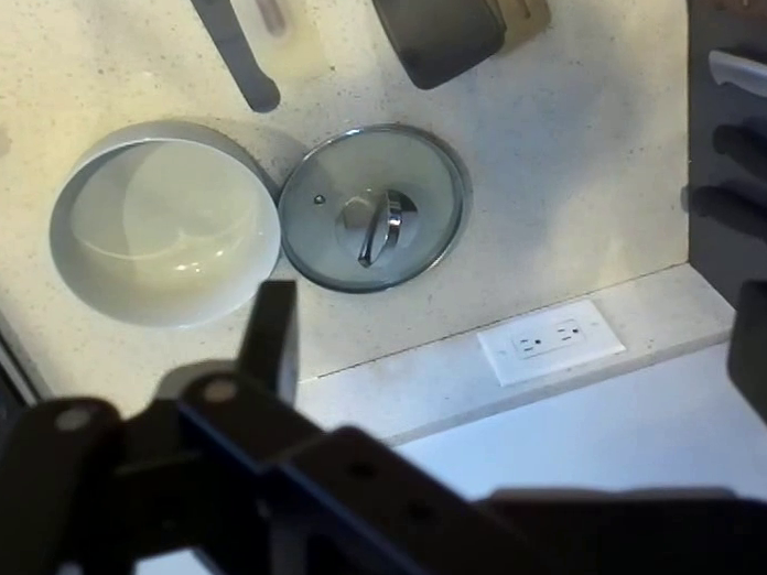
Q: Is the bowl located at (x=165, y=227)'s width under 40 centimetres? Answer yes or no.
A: yes
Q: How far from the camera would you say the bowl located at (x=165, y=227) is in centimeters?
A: 67.5
